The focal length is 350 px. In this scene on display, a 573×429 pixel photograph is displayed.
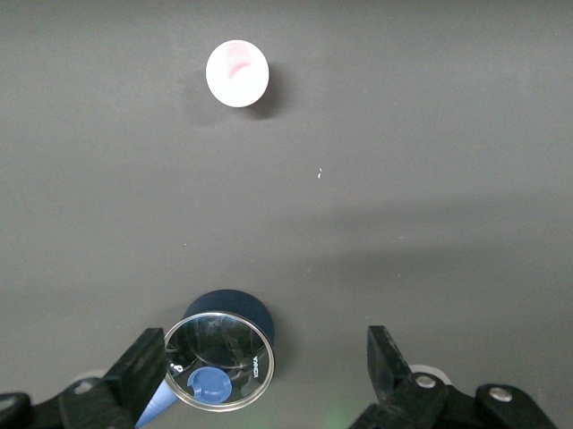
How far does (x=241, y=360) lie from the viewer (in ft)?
1.74

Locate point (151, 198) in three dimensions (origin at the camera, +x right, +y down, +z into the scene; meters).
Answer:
(-0.214, -0.030, 0.538)

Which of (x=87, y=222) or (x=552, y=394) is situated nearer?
(x=87, y=222)

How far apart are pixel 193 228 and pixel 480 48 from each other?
0.49 m

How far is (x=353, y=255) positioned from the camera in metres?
0.56

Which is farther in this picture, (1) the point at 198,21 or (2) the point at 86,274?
(2) the point at 86,274

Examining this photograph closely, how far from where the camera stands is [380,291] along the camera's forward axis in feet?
1.88

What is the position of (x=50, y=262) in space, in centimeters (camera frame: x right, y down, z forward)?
(-39.3, 7.3, 56.5)

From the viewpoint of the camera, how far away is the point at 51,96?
1.644 ft

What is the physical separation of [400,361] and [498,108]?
507 mm

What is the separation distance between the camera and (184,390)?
1.684 ft

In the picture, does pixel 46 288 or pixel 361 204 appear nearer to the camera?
pixel 361 204

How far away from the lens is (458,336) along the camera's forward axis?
0.59 m

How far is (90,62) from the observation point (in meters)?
0.49

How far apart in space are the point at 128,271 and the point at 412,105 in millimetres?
513

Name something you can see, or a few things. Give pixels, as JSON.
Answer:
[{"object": "dark blue glass-lidded saucepan", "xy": [225, 349]}, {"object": "small light-pink plastic cup", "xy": [237, 75]}]

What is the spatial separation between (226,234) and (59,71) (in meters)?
0.34

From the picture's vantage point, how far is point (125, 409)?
117mm
